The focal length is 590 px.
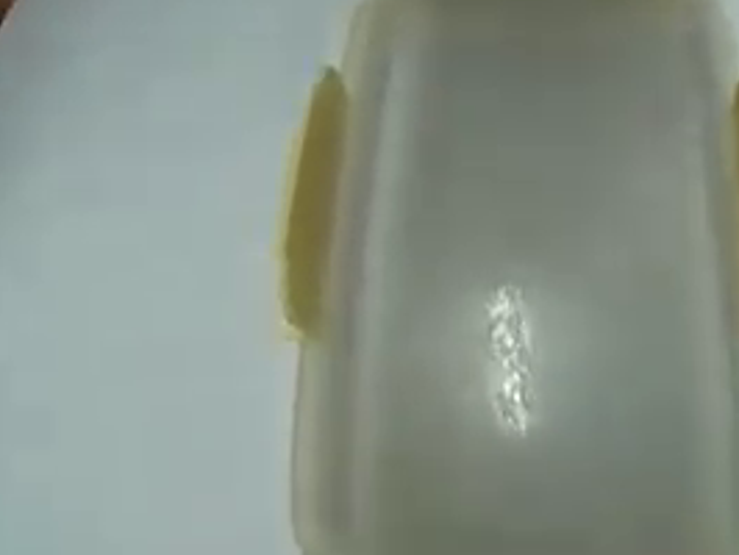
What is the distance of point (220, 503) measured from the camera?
0.451 ft

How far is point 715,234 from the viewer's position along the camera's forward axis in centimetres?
12.1

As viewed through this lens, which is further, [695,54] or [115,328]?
[115,328]

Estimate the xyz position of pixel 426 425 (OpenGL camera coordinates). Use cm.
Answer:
(1.2, -3.2, -12.3)

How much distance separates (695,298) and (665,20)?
84 mm

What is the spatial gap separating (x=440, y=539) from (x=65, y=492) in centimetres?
11.5

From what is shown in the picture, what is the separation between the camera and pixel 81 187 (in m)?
0.19

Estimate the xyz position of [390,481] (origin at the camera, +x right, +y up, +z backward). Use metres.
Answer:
(0.003, -0.043, -0.121)

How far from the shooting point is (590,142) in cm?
13.6

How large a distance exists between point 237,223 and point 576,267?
0.09 meters

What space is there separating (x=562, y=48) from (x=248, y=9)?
0.376 ft

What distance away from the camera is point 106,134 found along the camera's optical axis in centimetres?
19.4

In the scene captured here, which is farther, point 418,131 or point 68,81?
point 68,81

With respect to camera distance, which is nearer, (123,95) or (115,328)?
(115,328)

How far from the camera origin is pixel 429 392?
0.412ft

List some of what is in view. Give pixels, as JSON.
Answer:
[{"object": "clear plastic container", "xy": [529, 317]}]

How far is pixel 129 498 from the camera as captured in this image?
0.476 ft

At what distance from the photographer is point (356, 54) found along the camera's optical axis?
0.524 feet
